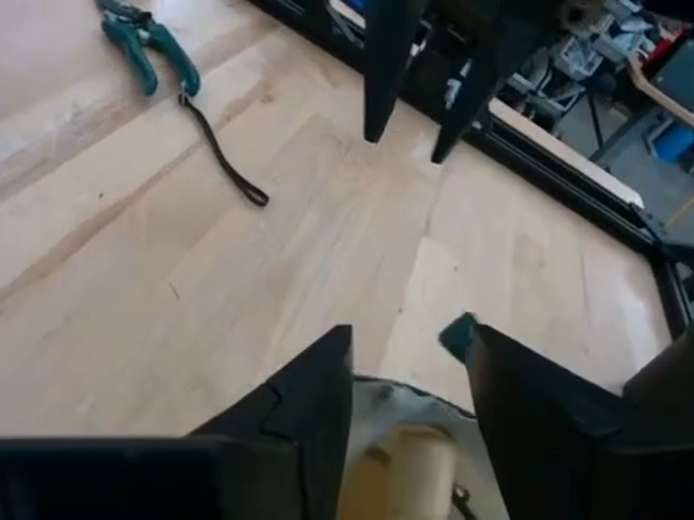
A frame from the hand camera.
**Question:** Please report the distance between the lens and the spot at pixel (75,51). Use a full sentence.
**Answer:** The range from the camera to the spot at pixel (75,51) is 14.3in.

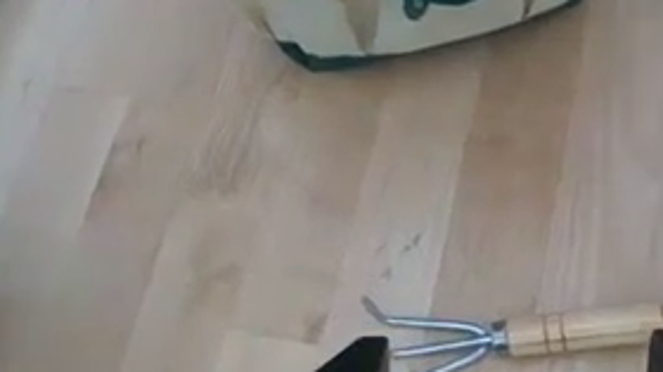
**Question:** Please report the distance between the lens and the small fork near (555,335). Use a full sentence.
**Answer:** The range from the camera to the small fork near (555,335) is 12.3in.

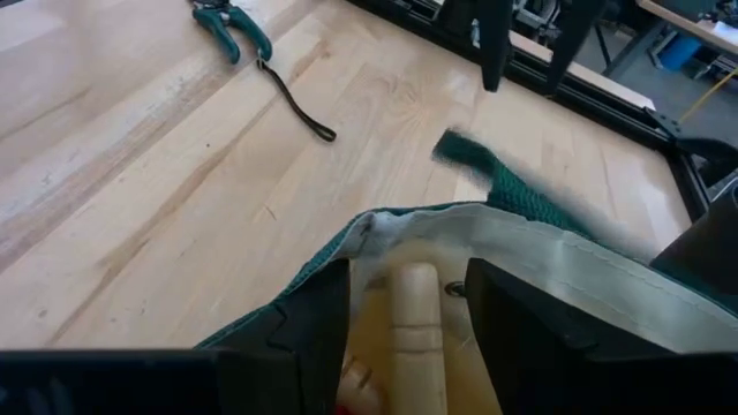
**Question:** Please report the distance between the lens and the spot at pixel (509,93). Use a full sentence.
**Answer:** The range from the camera to the spot at pixel (509,93) is 19.8in.

